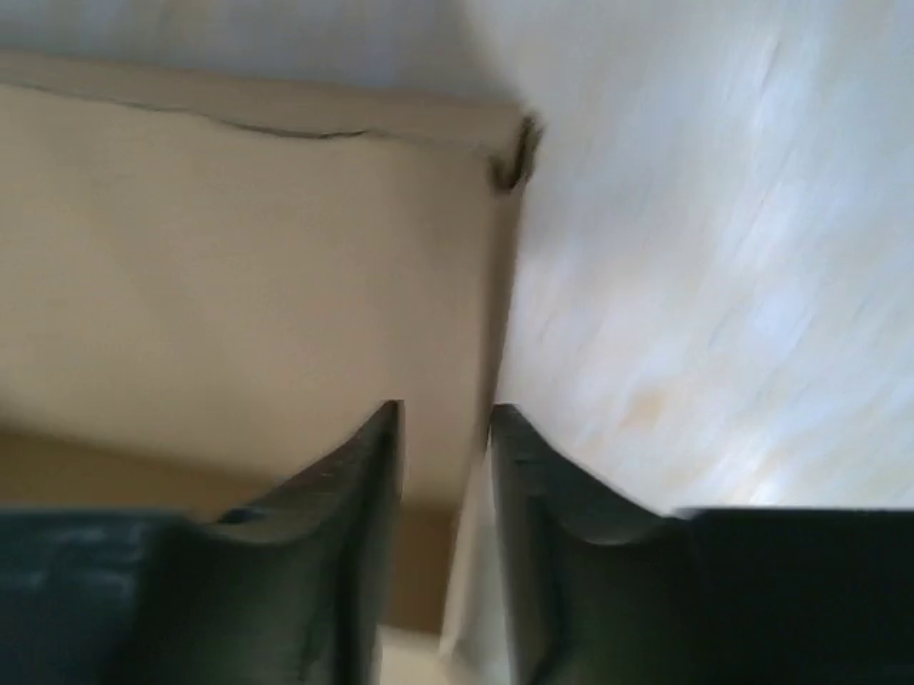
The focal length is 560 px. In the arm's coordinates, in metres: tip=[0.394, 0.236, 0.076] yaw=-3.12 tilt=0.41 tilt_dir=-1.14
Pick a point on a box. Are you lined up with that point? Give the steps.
Box: at (246, 260)
Where the gripper would land: (473, 323)
Error right in the picture ≈ -0.083 m
Error up in the picture ≈ 0.020 m
Picture right, in the arm's axes = (cos(yaw), sin(yaw)) = (cos(-3.12), sin(-3.12)) = (-1.000, -0.022)
Picture up, in the arm's axes = (-sin(yaw), cos(yaw)) = (0.022, -1.000)
Move = error right · picture right + error up · picture up = -0.083 · (-1.000, -0.022) + 0.020 · (0.022, -1.000) = (0.083, -0.018) m
Goal = tip + move = (0.394, 0.236) + (0.083, -0.018) = (0.477, 0.218) m
Length of the move = √(0.083² + (-0.018)²) = 0.085 m
Lined up (within 0.02 m)? 0.085 ≥ 0.02, so no
